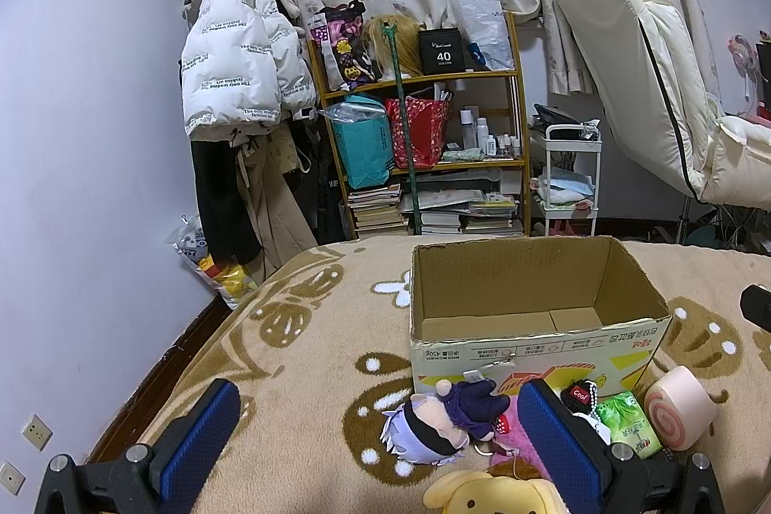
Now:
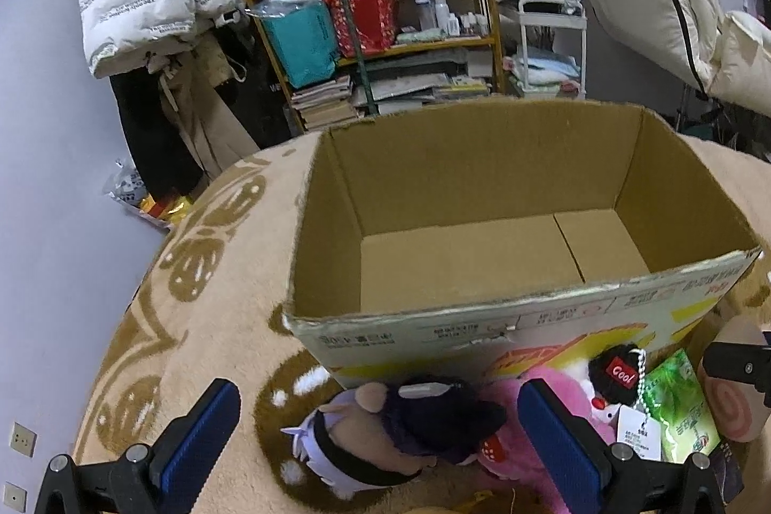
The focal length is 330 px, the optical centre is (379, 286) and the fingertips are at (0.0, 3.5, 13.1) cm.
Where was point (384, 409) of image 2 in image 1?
[448, 395]
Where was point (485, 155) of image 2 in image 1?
[506, 271]
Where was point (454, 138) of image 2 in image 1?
[489, 261]
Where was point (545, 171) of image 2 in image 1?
[544, 281]
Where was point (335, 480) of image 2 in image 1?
[407, 450]
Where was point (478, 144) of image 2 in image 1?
[503, 265]
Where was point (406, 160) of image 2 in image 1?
[459, 272]
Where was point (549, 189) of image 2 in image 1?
[547, 294]
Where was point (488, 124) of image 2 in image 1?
[510, 251]
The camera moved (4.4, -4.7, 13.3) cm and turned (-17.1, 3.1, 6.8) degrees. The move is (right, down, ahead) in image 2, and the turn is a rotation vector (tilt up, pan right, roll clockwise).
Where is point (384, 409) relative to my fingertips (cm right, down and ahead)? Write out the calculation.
Same point in image 1: (448, 395)
Lens distortion: small
With the camera's turn undone = (448, 395) rotated by (17.1, -3.1, -6.8) degrees = (433, 285)
Parallax in y = 285 - 409 = -124 px
Pixels from centre = 285 - 286 = -1 px
Depth = (focal length * move down - pixels from centre * move ahead) / parallax = (330 * (-4.7) - (-1) * 13.3) / (-124) = (-1551 - (-13.3)) / (-124) = -1537.7 / (-124) = 12.4 cm
Right of the camera: about 0.2 cm
Down from the camera: about 4.9 cm
From the fingertips = (right, down, depth) - fingertips = (0.2, 4.9, 12.4) - (0.0, 3.5, 13.1) = (0.2, 1.4, -0.7) cm
Between the fingers? maybe
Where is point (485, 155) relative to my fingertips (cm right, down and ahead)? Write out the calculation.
Same point in image 1: (506, 271)
Lens distortion: too large to triangulate
Depth: about 21.1 cm
Right of the camera: about 7.5 cm
Down from the camera: about -9.2 cm
From the fingertips = (right, down, depth) - fingertips = (7.5, -9.2, 21.1) - (0.0, 3.5, 13.1) = (7.5, -12.7, 8.0) cm
Between the fingers? no
